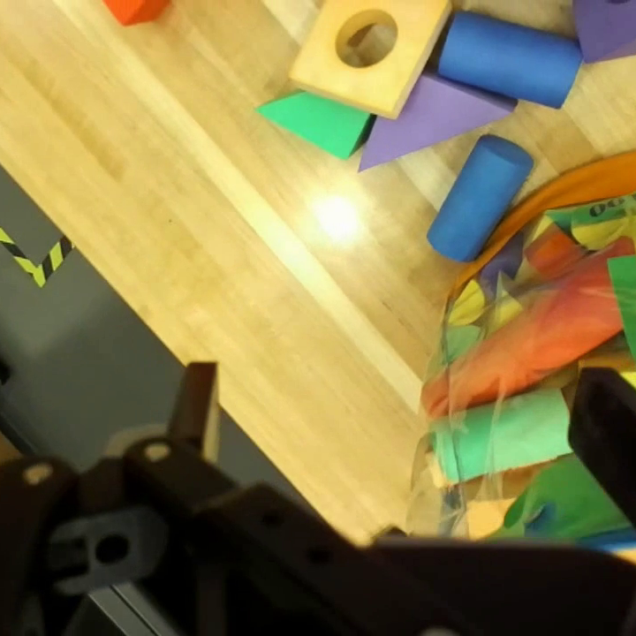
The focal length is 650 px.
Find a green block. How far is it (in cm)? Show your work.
Pixel: (327, 122)
Endpoints: (280, 99), (363, 140)
Apparent size = sqrt((363 - 280)**2 + (140 - 99)**2) = 93 px
Actual size ~ 6.3 cm
Distance from the camera = focal length * actual size / apparent size = 650 * 6.3 / 93 = 44.0 cm
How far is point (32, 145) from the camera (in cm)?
59.5
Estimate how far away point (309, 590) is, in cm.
7.8
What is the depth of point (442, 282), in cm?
49.2
